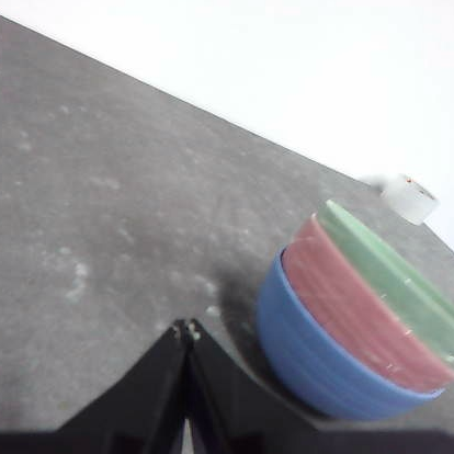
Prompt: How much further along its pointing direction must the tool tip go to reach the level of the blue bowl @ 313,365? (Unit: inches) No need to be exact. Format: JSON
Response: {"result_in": 6}

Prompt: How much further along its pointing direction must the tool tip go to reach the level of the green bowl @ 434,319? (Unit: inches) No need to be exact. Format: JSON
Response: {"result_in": 5}

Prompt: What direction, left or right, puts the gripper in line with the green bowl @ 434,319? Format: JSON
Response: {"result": "right"}

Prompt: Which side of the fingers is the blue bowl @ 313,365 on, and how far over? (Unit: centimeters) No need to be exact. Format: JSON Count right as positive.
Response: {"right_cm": 8}

